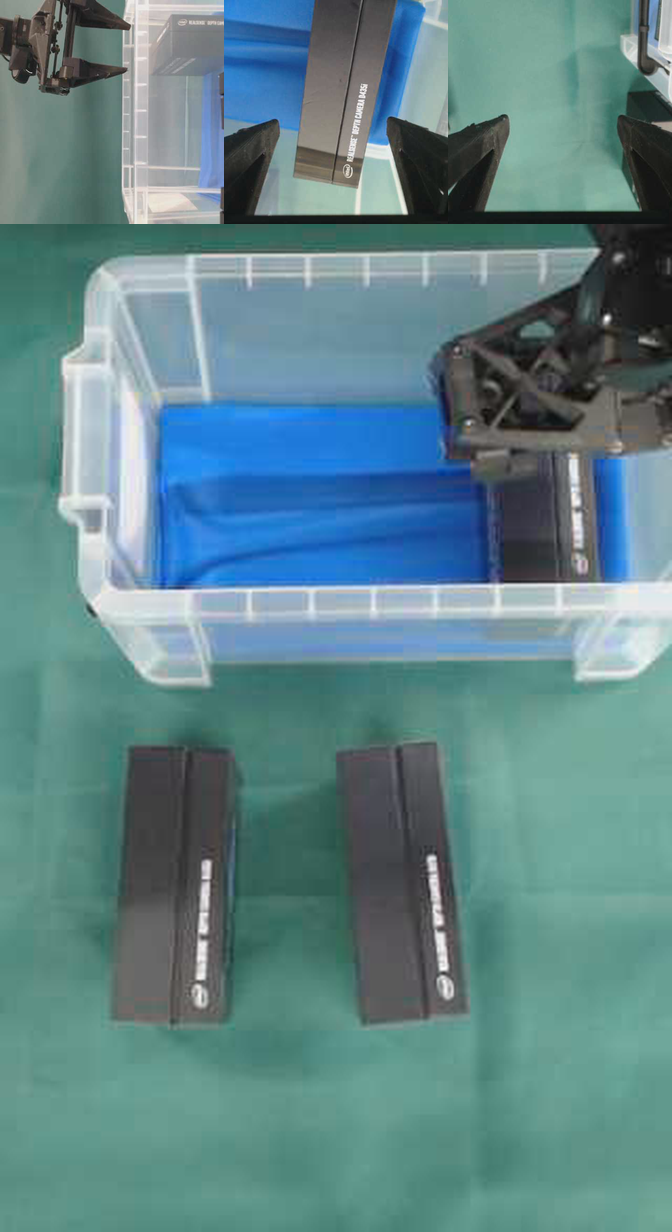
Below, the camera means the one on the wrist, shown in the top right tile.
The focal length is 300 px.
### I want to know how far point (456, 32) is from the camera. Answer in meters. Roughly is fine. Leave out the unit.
0.36

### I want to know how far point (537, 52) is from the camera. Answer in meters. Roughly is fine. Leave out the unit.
0.38

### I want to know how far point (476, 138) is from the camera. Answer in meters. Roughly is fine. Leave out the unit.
0.12

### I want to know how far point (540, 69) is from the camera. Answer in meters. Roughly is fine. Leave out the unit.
0.39

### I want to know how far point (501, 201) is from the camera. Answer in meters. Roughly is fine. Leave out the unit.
0.49

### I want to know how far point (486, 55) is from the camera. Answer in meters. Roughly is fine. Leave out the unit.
0.37

